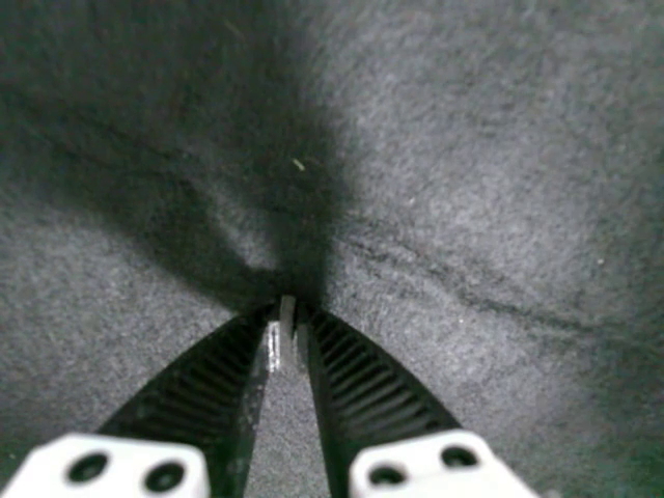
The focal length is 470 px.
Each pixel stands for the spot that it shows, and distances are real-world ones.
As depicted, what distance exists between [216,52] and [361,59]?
0.098 ft

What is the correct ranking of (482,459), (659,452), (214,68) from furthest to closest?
(659,452)
(214,68)
(482,459)

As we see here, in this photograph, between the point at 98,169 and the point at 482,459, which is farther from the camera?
the point at 98,169

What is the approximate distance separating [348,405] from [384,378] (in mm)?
10

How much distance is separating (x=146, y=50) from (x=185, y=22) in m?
0.01

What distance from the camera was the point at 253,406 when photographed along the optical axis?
10.2 cm

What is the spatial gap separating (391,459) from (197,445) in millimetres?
32

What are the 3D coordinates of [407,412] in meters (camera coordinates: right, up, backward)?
(0.016, -0.031, -0.086)

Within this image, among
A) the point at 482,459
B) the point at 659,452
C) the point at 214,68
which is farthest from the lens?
the point at 659,452

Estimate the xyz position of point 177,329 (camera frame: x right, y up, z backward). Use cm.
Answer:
(-4.4, -2.6, -14.3)

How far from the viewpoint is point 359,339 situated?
108 mm

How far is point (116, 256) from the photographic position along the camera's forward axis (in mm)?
129

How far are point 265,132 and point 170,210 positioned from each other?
0.03 meters

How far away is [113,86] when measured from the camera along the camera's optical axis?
0.339 ft

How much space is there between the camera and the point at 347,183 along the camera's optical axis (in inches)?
4.39

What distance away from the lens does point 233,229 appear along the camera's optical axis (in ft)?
0.40

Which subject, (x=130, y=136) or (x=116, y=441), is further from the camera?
(x=130, y=136)

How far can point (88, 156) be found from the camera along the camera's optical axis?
0.367 feet

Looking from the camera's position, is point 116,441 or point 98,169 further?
point 98,169

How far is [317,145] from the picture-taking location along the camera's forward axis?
0.350 feet

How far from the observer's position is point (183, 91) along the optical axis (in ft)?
0.34

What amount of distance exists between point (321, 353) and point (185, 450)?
0.04 m

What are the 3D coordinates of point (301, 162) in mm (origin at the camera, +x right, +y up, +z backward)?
(-5, 19, -109)
